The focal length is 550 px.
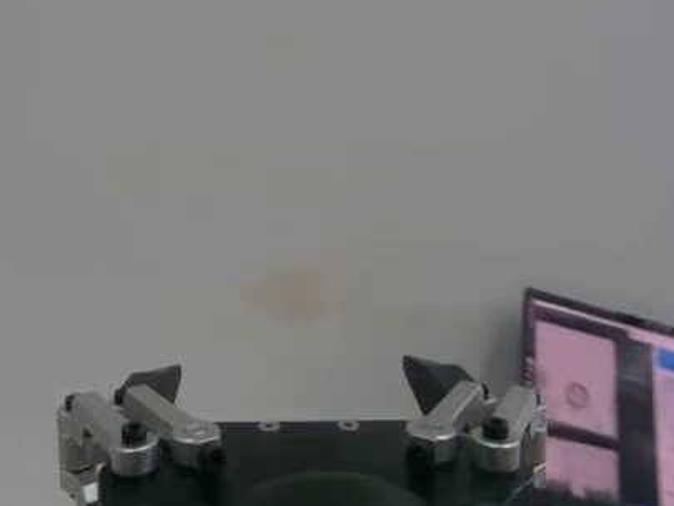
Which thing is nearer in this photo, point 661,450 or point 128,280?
point 128,280

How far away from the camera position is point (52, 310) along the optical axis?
0.58 meters

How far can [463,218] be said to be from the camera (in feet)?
2.32

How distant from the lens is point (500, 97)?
28.25 inches

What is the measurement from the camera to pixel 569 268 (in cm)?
74.5

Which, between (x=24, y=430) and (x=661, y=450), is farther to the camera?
(x=661, y=450)

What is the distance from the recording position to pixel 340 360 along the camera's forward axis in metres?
0.67

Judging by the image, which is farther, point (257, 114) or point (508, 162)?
point (508, 162)

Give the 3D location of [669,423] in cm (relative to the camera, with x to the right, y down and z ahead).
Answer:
(39.3, 20.3, 70.3)

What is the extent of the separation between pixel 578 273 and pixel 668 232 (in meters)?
0.14

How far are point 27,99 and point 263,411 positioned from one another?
0.45 metres

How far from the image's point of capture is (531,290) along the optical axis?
69.9 centimetres

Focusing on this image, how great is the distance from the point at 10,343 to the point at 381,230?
448 millimetres

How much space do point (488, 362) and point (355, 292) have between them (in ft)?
0.64

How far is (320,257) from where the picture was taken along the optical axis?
0.66m

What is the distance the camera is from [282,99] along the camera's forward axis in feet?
2.12

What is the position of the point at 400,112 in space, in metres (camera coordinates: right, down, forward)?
(0.076, -0.172, 0.685)

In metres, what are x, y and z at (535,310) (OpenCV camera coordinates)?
(0.235, 0.069, 0.691)

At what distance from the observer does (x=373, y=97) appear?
0.68 meters

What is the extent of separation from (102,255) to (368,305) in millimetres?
319

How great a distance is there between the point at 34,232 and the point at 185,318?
0.20 metres
